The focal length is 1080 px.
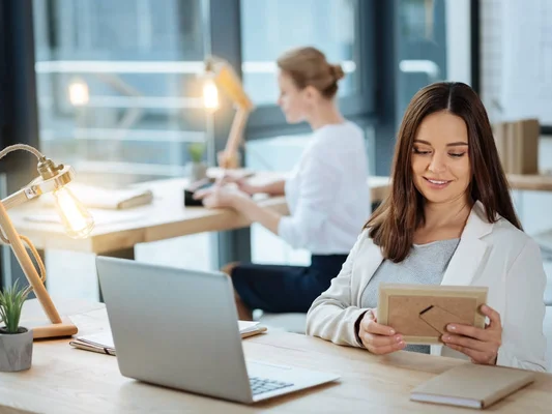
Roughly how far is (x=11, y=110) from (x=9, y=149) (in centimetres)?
214

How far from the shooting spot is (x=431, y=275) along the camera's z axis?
8.11 feet

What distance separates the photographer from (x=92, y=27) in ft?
15.3

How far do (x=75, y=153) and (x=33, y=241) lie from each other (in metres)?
0.94

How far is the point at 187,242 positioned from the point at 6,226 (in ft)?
9.22

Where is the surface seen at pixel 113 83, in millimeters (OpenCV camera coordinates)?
(-728, -554, 4815)

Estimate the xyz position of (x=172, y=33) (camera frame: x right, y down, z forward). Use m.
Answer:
(-0.48, -0.81, 5.04)

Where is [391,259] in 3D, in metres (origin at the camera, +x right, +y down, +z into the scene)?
(0.27, 0.12, 2.51)

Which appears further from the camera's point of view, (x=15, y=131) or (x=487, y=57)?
(x=487, y=57)

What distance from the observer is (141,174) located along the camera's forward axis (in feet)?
16.3

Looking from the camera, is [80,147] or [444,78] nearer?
[80,147]

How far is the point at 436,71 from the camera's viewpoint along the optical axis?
636 cm

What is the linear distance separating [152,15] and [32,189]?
109 inches

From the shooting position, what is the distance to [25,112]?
4.32m

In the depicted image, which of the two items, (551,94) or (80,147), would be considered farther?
(551,94)

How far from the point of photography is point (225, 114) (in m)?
5.19

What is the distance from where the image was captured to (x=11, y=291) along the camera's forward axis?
7.28 feet

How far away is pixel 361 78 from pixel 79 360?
428cm

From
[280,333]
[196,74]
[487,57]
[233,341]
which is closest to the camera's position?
[233,341]

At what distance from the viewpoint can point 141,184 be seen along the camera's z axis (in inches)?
194

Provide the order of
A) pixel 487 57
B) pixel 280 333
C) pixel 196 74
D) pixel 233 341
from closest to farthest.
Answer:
pixel 233 341 → pixel 280 333 → pixel 196 74 → pixel 487 57

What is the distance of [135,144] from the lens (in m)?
4.92

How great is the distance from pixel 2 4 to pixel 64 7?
280 millimetres
